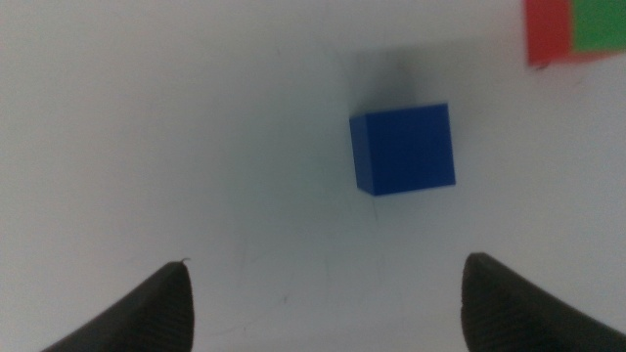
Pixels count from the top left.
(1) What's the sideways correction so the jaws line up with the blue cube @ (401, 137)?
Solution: About 1.9 inches right.
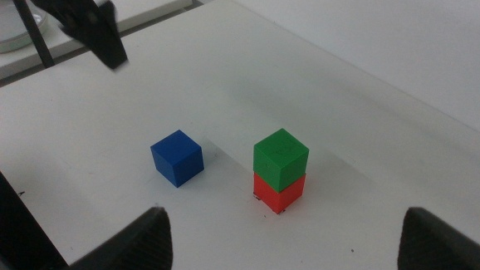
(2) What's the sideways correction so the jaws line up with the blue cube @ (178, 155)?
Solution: About 5.0 inches left.
